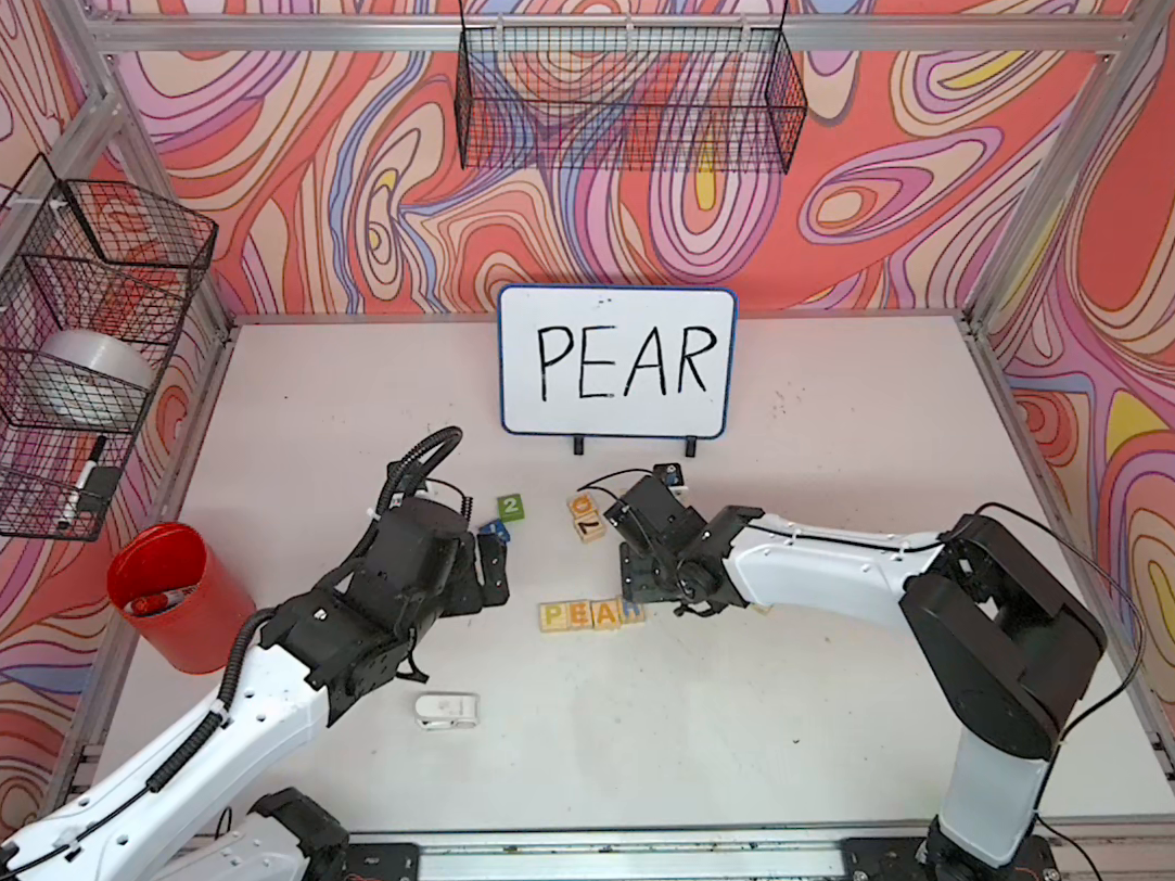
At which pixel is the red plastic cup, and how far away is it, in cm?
(177, 596), 84.7 cm
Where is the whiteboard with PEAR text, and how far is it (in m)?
(577, 360), 1.019 m
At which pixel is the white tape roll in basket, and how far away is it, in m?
(112, 382), 0.715 m
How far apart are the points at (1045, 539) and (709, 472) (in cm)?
54.2
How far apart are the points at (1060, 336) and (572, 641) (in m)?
0.773
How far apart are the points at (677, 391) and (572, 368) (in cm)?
14.1
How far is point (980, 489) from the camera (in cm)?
103.7
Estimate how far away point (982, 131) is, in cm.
103.5
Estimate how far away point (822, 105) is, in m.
1.014
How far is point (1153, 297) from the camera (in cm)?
90.0
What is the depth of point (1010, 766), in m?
0.541
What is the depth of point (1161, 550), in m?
0.888
